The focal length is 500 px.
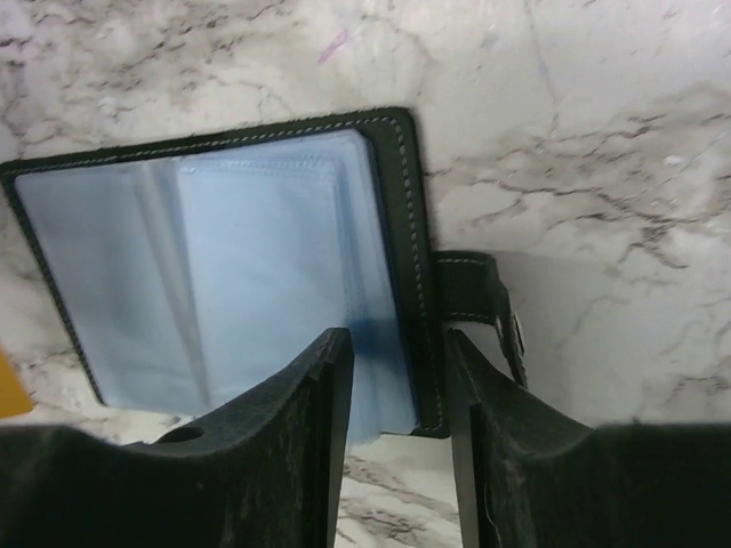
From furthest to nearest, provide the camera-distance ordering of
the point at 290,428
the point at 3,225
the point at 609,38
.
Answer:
the point at 3,225 > the point at 609,38 > the point at 290,428

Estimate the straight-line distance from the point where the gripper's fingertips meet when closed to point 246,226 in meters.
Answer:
0.057

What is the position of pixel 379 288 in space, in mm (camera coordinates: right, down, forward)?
(5, 4, 146)

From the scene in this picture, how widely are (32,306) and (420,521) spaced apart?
185mm

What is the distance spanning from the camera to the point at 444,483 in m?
0.172

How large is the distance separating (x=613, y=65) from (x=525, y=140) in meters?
0.025

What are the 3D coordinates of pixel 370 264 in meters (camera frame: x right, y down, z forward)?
(0.002, -0.003, 0.144)

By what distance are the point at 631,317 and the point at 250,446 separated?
0.105 metres

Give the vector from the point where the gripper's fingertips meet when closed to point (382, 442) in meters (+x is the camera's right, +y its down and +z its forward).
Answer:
(-0.003, 0.040, 0.027)

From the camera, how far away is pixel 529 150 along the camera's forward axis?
0.397 ft

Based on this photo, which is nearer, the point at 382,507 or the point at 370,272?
the point at 370,272

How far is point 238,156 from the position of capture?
151 mm

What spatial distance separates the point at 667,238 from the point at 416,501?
126 mm

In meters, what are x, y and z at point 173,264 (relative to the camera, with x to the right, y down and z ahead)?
(-0.064, -0.003, 0.174)

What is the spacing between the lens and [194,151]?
0.158 m

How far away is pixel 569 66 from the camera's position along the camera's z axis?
111mm

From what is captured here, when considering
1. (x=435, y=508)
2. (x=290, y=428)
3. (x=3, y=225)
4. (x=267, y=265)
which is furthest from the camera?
(x=3, y=225)

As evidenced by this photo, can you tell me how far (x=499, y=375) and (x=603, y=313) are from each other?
0.046m

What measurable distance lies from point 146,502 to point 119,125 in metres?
0.155

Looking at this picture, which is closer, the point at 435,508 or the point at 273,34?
the point at 273,34

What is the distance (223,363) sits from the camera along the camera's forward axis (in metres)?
0.179

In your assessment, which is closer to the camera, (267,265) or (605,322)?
(605,322)

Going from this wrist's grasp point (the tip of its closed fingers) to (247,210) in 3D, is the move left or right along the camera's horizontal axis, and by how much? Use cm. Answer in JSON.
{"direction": "left", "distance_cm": 4.5}

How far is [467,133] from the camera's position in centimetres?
12.6

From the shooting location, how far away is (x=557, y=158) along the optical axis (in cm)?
11.9

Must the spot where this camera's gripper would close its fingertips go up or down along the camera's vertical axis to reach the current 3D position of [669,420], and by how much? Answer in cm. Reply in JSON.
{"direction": "down", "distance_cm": 2.2}

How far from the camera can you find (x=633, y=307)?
0.408ft
